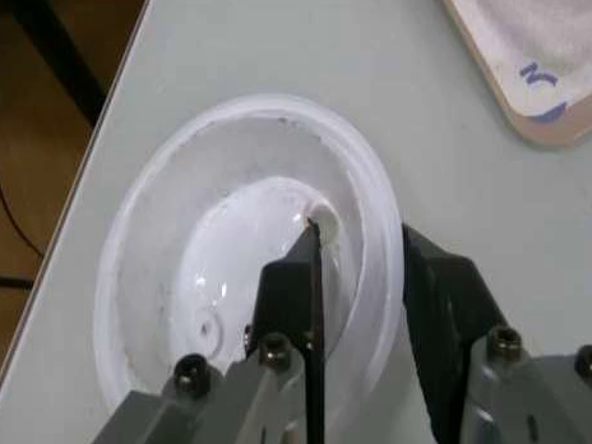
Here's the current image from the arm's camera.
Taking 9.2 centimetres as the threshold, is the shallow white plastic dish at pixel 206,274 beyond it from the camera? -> Yes.
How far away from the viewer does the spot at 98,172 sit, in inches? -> 6.7 inches.
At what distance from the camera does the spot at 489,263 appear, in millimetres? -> 124 millimetres.
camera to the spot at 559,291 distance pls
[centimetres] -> 11.7 centimetres.
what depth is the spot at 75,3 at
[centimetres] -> 155.0 centimetres.
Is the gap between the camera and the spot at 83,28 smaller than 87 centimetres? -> No.
